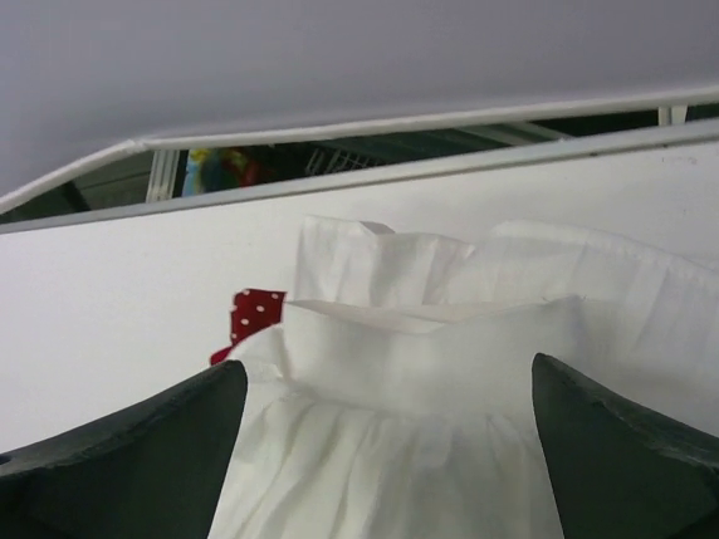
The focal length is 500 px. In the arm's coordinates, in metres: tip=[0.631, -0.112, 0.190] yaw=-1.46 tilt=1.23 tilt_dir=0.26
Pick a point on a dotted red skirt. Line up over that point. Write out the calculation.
Dotted red skirt: at (254, 312)
Where the gripper would land: (428, 386)
Gap right in the image ≈ -0.123 m
Gap up in the image ≈ 0.058 m
Image right, in the arm's axes = (cos(yaw), sin(yaw)) = (cos(-1.46), sin(-1.46)) = (0.111, -0.994)
Image up, in the arm's axes = (-sin(yaw), cos(yaw)) = (0.994, 0.111)
Move = gap right × image right + gap up × image up = -0.123 × (0.111, -0.994) + 0.058 × (0.994, 0.111) = (0.044, 0.129) m
Target = tip + move = (0.631, -0.112) + (0.044, 0.129) = (0.675, 0.017) m
Distance to move = √(0.044² + 0.129²) = 0.136 m
Lined up already (within 0.02 m)? 0.136 ≥ 0.02, so no
